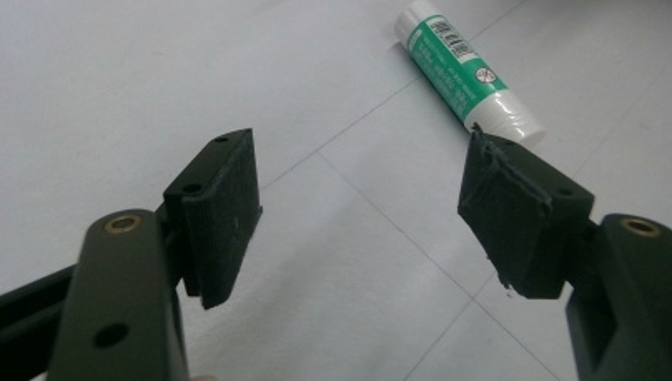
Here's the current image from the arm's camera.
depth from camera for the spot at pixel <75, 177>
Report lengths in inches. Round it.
6 in or so.
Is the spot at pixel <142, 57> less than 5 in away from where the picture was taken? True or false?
false
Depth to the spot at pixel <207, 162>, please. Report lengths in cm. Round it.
The camera is 9 cm from the spot at pixel <207, 162>.
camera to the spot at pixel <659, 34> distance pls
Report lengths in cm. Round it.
The depth is 23 cm.
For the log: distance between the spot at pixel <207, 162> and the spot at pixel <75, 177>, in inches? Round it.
4 in
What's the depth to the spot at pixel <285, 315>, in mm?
That's 134 mm.
